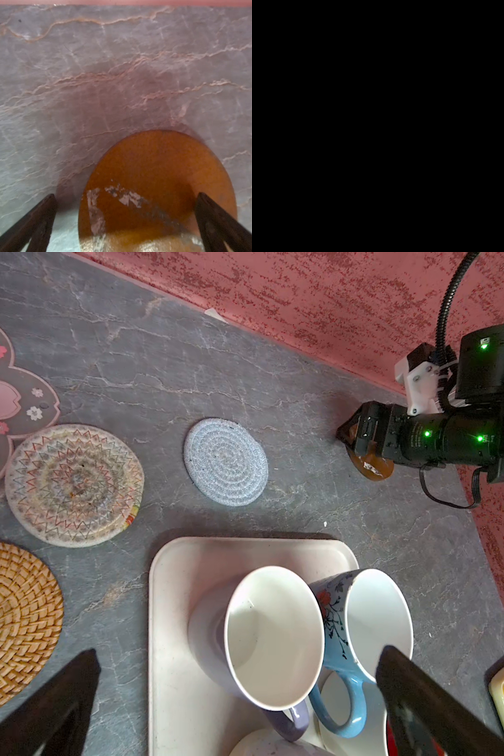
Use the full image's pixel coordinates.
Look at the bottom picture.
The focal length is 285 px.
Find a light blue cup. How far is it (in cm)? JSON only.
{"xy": [374, 613], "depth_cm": 26.1}
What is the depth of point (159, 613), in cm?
24.8
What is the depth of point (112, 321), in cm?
32.0
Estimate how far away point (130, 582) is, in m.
0.249
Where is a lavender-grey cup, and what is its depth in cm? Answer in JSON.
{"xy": [273, 635], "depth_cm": 26.2}
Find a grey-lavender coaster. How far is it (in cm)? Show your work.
Location: (227, 460)
Edge pixels: (193, 426), (257, 497)
Size in the image = √((257 − 193)² + (497 − 426)²) = 96 px
Physical size ≈ 10.8 cm
Depth = focal length × physical size ÷ size in the image = 285 × 10.8 ÷ 96 = 32.1 cm
